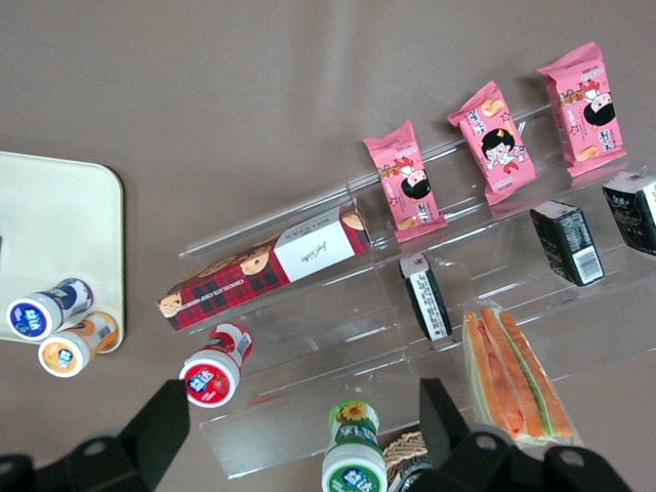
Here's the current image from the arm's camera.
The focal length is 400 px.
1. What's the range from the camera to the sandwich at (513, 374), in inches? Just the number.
12.3
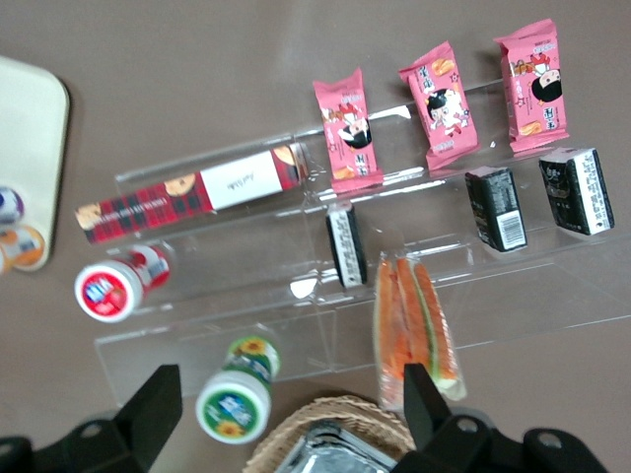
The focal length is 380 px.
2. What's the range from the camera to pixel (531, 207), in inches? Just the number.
16.9
